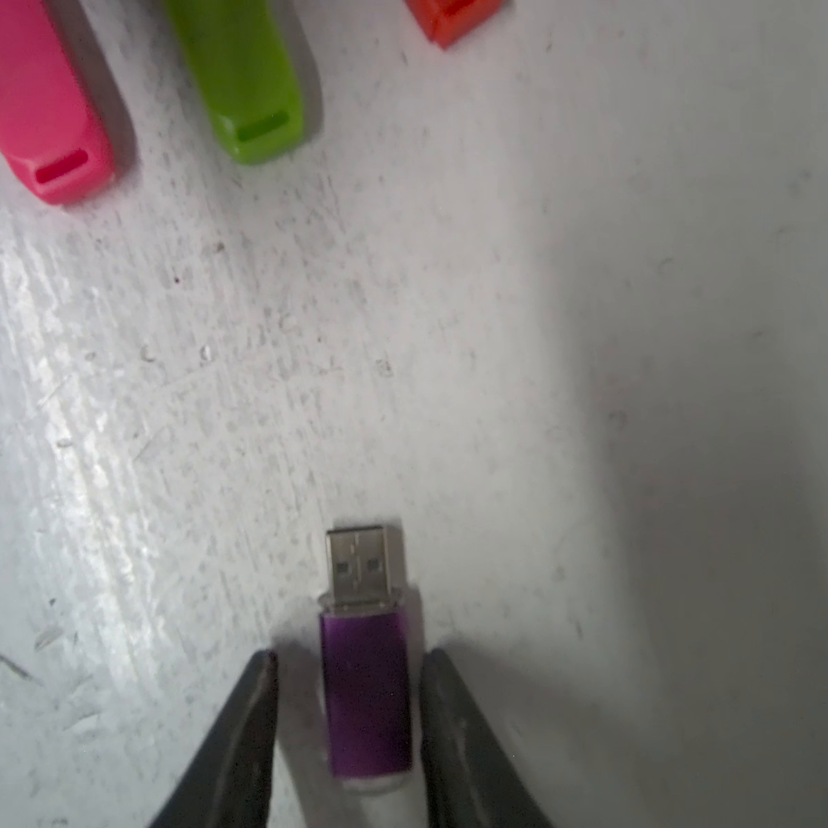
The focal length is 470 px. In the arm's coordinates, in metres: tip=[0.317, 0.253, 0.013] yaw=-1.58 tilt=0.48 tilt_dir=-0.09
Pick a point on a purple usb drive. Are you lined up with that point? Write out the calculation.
Purple usb drive: pixel (366, 704)
Spot straight below the gripper: (352, 675)
Error right in the image ≈ 0.003 m
Error up in the image ≈ -0.004 m
Image right, in the arm's axes = (cos(yaw), sin(yaw)) = (cos(-1.58), sin(-1.58)) = (-0.009, -1.000)
Image up, in the arm's axes = (-sin(yaw), cos(yaw)) = (1.000, -0.009)
Move = error right × image right + error up × image up = 0.003 × (-0.009, -1.000) + (-0.004) × (1.000, -0.009) = (-0.004, -0.003) m
Target = tip + move = (0.317, 0.253) + (-0.004, -0.003) = (0.313, 0.250) m
Length of the move = √((-0.004)² + (-0.003)²) = 0.005 m
Lined up (within 0.02 m)? 0.005 < 0.02, so yes
